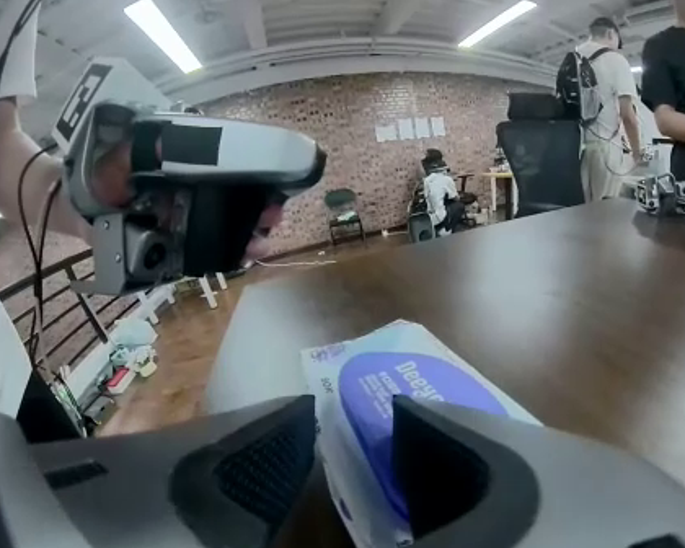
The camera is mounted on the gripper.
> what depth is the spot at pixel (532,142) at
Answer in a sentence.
The distance between the lens and the spot at pixel (532,142) is 951 millimetres.
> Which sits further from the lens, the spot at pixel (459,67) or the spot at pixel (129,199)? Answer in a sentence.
Between the spot at pixel (459,67) and the spot at pixel (129,199), the one that lies farther from the camera is the spot at pixel (459,67).
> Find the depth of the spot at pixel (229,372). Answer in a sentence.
The camera depth at the spot at pixel (229,372) is 229 millimetres.
